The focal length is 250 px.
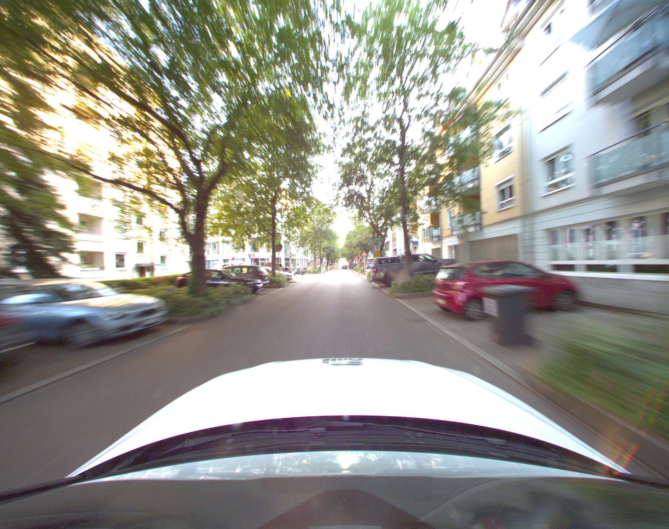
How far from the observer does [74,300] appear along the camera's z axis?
5493 millimetres

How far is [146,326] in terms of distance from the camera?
235 inches

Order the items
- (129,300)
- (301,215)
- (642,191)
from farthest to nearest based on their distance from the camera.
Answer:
1. (301,215)
2. (642,191)
3. (129,300)

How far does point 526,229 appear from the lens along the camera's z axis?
12142 mm

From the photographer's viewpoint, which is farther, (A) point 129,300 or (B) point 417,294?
(B) point 417,294

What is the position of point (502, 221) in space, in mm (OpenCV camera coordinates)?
(9038, -2274, 13871)

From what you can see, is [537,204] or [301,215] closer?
[537,204]

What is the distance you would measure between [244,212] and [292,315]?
13.4 m

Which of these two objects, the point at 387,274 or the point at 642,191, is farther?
the point at 387,274

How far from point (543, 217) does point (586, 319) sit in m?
10.5

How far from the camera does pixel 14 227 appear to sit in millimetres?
12011

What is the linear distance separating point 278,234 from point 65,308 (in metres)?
17.4

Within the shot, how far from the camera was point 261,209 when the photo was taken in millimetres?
18992

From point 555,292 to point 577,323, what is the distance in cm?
426

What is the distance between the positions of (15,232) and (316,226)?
33991mm

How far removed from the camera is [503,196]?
46.9 feet

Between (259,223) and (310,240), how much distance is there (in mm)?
23868

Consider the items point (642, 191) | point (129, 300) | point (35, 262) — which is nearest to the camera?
point (129, 300)

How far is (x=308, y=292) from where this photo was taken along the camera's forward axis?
14068 millimetres

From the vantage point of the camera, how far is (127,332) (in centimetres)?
551

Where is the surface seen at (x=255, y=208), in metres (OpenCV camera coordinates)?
(-5.14, -3.34, 15.42)

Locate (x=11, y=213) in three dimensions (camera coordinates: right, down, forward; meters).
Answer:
(-13.54, -2.03, 10.34)

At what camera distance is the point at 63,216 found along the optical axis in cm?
1277
